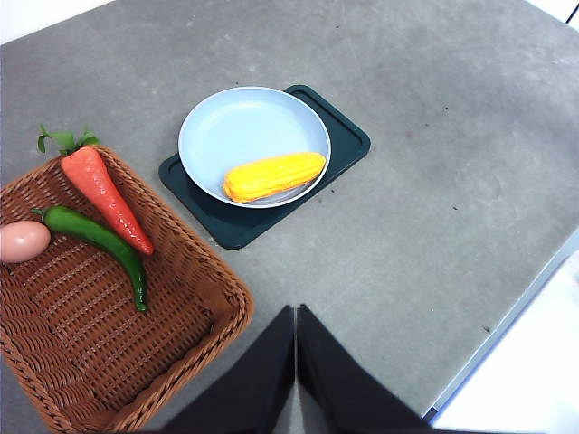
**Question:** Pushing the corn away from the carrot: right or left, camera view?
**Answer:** Right

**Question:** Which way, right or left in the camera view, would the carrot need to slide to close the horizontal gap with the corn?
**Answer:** Right

